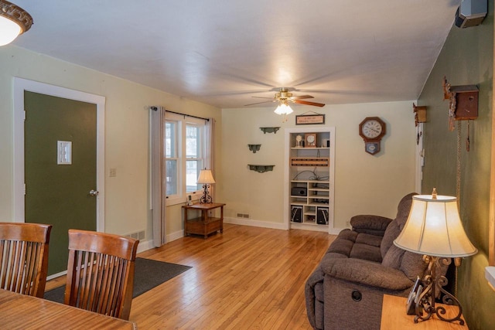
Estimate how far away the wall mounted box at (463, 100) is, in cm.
176.6
